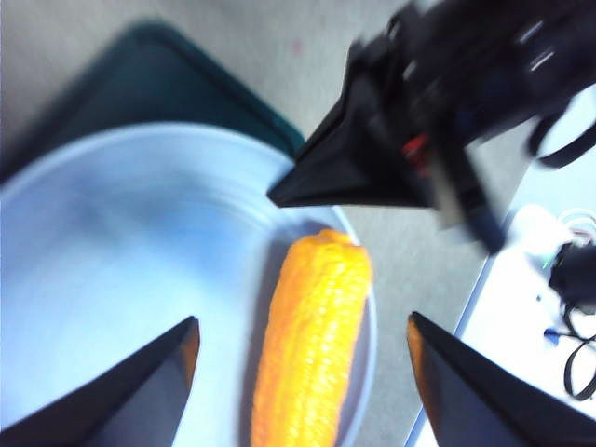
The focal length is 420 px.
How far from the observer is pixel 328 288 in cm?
22.4

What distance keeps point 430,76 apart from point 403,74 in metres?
0.015

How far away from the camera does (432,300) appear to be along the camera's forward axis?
1.228 feet

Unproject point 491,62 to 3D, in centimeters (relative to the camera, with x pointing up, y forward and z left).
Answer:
(5.3, 14.0, -6.1)

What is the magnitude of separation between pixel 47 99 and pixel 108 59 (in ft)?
0.169

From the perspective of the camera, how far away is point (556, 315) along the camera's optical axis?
40.9 centimetres

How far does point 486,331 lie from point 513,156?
18.1 cm

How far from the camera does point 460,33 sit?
144 mm

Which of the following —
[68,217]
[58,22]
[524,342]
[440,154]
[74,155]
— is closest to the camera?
[440,154]

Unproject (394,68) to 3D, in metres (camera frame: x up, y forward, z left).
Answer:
(0.061, 0.167, -0.035)

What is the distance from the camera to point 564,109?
0.489ft

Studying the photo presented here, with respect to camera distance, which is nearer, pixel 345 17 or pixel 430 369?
pixel 430 369

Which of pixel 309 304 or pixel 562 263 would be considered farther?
pixel 562 263

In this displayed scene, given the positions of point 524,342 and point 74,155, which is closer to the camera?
point 74,155

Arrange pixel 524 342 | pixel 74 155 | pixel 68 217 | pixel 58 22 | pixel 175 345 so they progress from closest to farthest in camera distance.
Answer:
pixel 175 345
pixel 74 155
pixel 68 217
pixel 58 22
pixel 524 342

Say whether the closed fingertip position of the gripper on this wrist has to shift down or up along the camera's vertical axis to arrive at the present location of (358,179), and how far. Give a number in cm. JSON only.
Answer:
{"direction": "up", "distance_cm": 5.0}

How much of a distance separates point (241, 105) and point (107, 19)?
0.117 m

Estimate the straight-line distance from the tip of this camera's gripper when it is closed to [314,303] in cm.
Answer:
10.1

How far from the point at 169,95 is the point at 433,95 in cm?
23.6

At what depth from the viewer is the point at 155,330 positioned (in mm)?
250

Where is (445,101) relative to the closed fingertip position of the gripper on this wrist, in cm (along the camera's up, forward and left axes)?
(7.3, 2.7, -4.9)

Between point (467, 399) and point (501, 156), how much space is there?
39.6 centimetres

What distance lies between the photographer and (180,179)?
0.796 ft

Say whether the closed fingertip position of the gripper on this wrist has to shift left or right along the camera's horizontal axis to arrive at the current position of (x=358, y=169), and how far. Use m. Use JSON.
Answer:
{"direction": "right", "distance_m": 0.023}

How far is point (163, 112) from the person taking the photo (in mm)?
322

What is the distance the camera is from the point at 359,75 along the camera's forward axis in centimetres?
18.0

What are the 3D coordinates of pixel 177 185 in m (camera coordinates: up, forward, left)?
(0.022, 0.247, 0.074)
